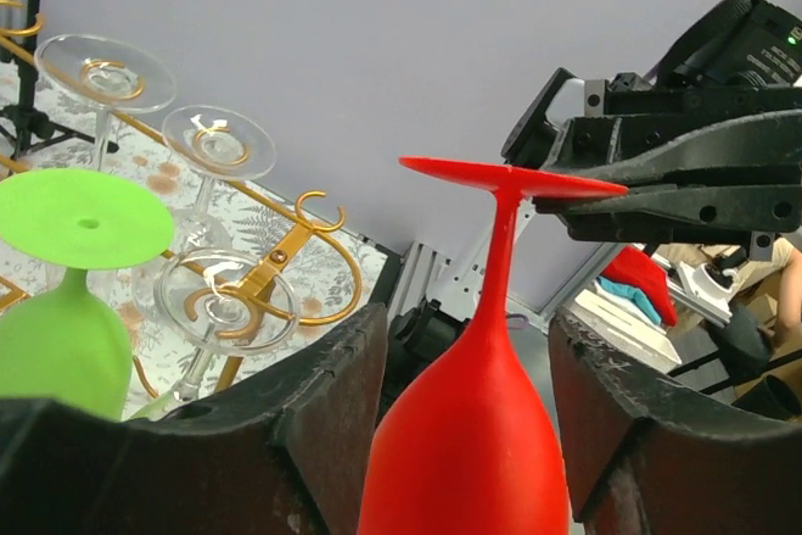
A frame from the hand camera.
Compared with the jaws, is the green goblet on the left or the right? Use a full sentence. In the photo, the green goblet is found to the left of the gripper.
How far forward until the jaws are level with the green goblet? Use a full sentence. Along where the gripper points, the separation between its tips and the green goblet is 9.2 centimeters.
